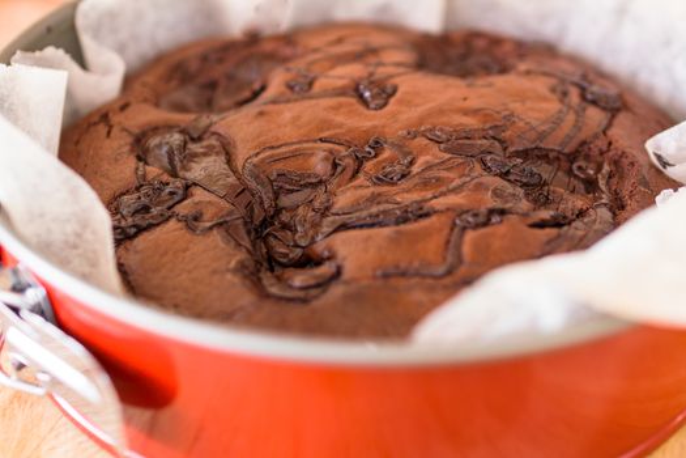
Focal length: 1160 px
From one end to the other, the cracked cake crust located at column 358, row 170 is roughly 20.5 cm.
In camera coordinates, the cracked cake crust located at column 358, row 170 has a depth of 41.0 cm.
